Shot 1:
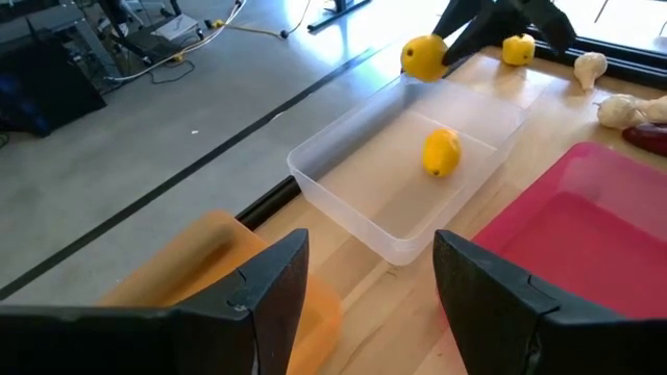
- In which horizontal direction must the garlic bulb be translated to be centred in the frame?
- Left.
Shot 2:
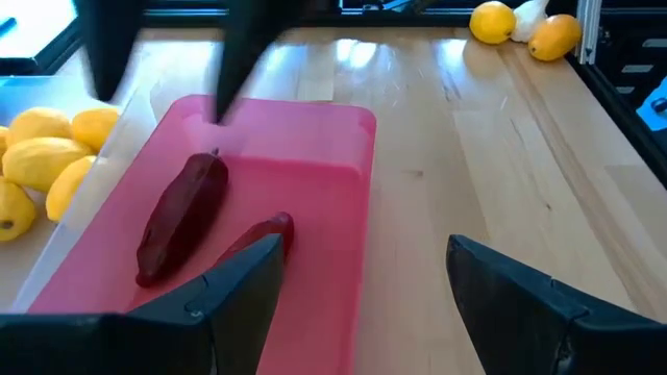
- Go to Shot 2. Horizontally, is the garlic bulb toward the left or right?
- Right.
